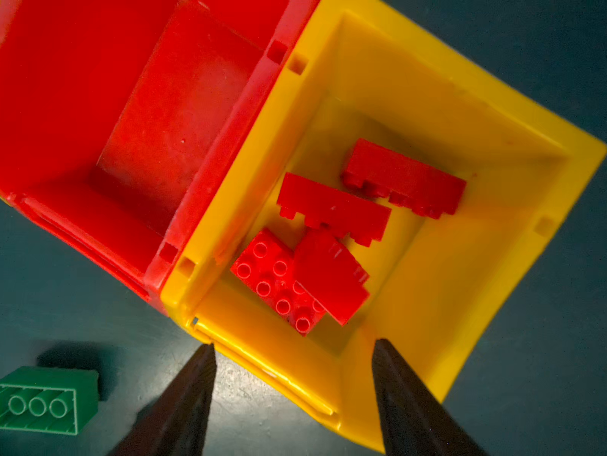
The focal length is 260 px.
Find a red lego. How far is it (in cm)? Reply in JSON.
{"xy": [418, 187], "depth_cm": 13.9}
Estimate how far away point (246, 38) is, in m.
0.172
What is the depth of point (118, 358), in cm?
19.8
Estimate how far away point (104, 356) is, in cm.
19.9
